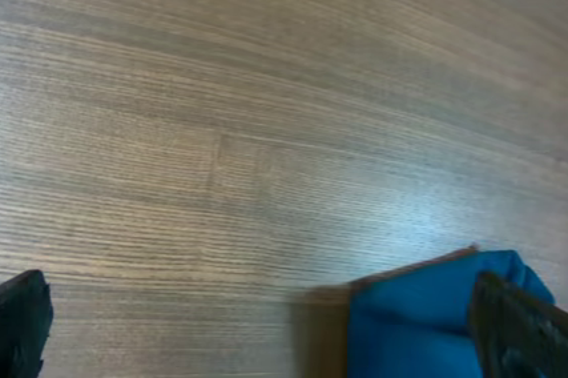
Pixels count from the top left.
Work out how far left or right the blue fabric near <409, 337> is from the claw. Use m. right by 0.100
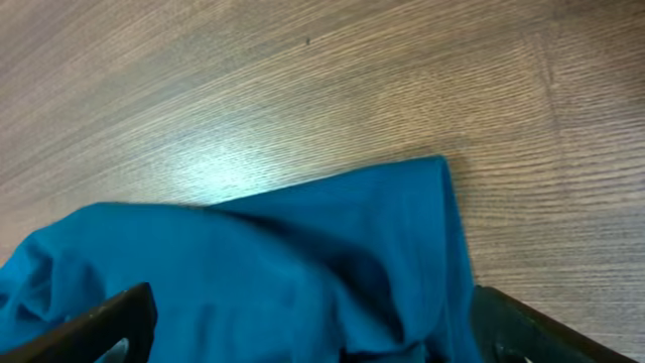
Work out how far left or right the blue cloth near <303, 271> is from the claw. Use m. left by 0.011
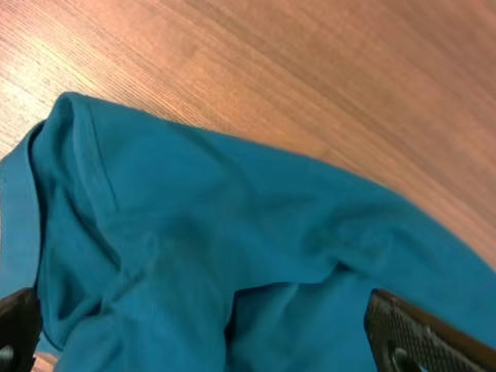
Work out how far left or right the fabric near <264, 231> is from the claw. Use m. right by 0.053
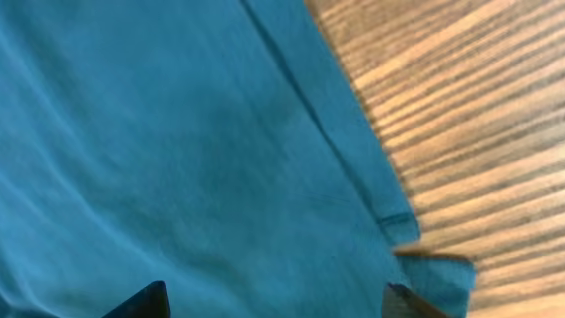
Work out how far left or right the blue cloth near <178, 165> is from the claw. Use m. left by 0.049
